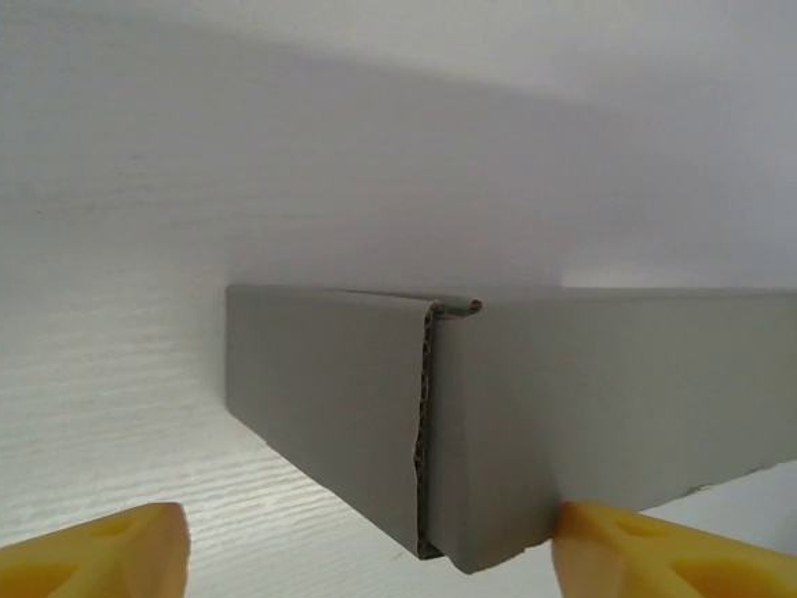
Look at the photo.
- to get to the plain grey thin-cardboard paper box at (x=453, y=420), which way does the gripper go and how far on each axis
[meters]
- Right 0.013m, up 0.024m, back 0.001m
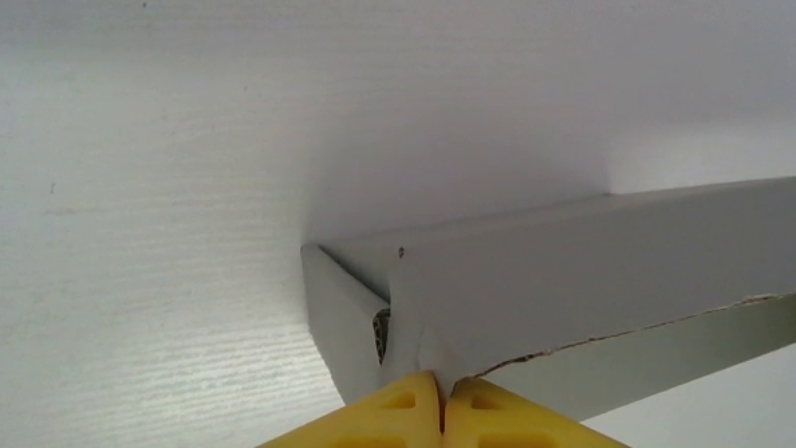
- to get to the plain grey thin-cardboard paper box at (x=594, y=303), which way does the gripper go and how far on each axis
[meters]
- Right 0.031m, up 0.012m, forward 0.014m
